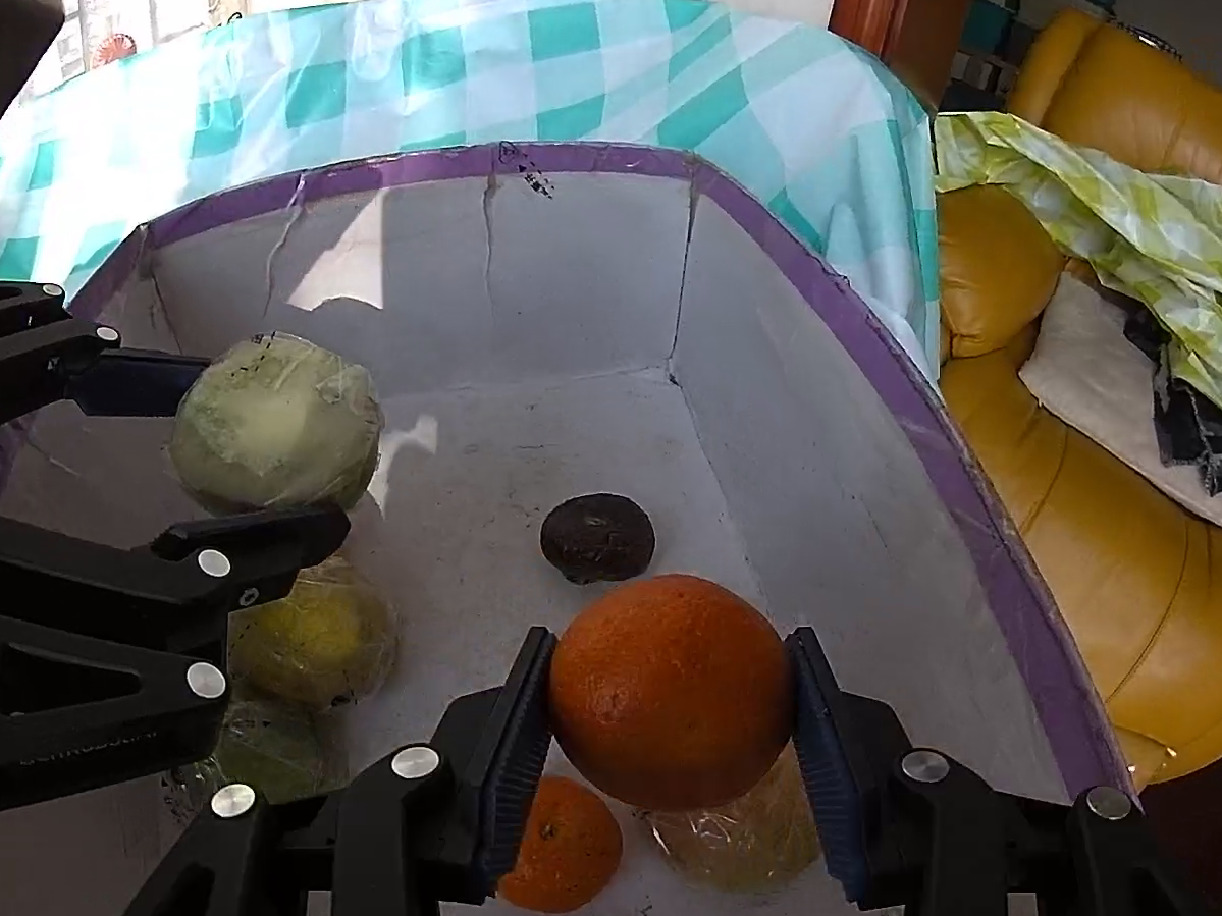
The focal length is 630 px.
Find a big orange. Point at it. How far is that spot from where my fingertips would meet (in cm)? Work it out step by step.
Where the fingertips would meet: at (678, 663), depth ≈ 12.9 cm
Big orange: at (671, 704), depth ≈ 9.6 cm
Forward = object depth − fingertip depth = 9.6 − 12.9 = -3.3 cm
Right of the fingertips ≈ -0.1 cm
Down from the fingertips ≈ -0.3 cm
Total distance = √(forward² + right² + down²) = √((-3.3)² + (-0.1)² + (-0.3)²) = 3.3 cm
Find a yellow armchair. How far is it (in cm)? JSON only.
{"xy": [1204, 631], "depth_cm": 53.8}
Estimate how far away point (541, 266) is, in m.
0.259
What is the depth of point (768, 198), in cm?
25.5
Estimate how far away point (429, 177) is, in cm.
21.7
